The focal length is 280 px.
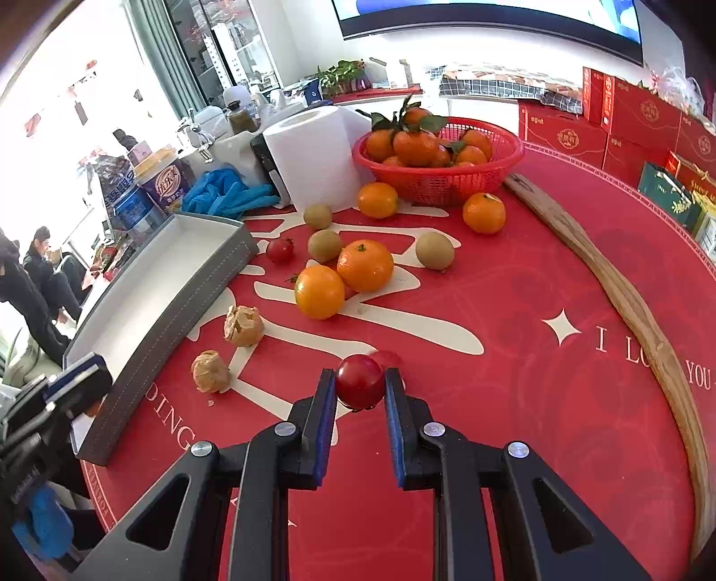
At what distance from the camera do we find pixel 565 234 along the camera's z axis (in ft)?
0.614

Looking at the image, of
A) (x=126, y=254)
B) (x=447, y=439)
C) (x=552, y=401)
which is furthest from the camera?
(x=126, y=254)

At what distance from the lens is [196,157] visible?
32.2 cm

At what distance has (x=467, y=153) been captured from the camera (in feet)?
0.762

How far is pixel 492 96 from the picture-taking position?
100.9cm

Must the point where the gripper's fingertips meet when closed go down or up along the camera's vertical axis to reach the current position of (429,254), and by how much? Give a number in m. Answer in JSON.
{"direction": "up", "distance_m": 0.070}

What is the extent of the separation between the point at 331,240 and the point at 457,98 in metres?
1.478

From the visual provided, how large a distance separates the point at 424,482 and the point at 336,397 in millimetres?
53

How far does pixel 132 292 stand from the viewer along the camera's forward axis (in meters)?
0.287

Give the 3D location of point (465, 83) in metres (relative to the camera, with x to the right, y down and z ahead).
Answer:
(0.570, -1.135, 1.027)

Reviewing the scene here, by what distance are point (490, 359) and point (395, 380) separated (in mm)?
76

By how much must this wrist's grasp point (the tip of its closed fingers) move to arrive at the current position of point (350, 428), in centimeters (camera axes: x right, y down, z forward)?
(-0.5, 3.7, 1.6)

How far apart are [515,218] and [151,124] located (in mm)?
2676

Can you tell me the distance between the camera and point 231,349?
199 mm

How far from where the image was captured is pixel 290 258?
25.0cm

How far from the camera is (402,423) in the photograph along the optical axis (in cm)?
8.5

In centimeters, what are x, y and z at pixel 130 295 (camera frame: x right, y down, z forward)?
(-31.1, -0.6, 28.4)

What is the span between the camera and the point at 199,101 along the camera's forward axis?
5.306 feet

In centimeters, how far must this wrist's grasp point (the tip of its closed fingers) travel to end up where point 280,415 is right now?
6.8

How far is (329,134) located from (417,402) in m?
0.246

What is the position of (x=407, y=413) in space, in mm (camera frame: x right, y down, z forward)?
(18, 40, 90)

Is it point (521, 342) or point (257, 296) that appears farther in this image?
point (257, 296)

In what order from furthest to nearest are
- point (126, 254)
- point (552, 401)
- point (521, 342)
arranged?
point (126, 254)
point (521, 342)
point (552, 401)

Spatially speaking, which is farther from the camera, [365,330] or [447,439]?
[365,330]

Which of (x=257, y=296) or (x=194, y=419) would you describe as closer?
(x=194, y=419)

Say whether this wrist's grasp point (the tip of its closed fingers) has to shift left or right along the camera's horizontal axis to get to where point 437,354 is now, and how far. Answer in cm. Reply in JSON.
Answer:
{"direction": "right", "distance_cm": 4.8}

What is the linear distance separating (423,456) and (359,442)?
7.7cm
